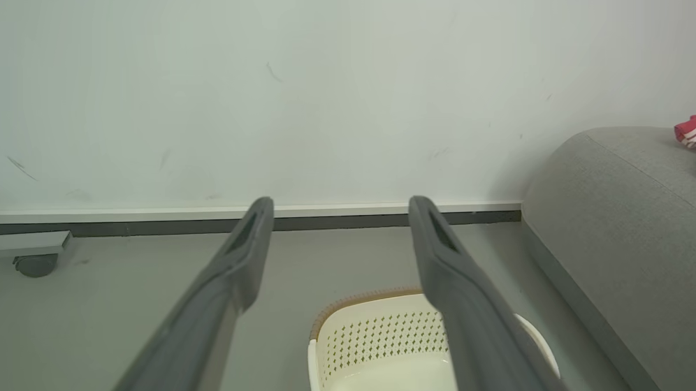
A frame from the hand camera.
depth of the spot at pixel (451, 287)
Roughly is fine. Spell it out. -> nine centimetres
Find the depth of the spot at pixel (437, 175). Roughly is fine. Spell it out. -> seventy-six centimetres
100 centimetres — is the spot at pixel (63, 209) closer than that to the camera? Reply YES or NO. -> YES
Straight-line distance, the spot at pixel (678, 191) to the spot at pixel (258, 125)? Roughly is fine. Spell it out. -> sixty-five centimetres
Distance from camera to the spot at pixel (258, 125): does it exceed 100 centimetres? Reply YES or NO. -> NO
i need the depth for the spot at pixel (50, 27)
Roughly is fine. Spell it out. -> forty-six centimetres
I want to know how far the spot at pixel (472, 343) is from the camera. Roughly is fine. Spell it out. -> eight centimetres
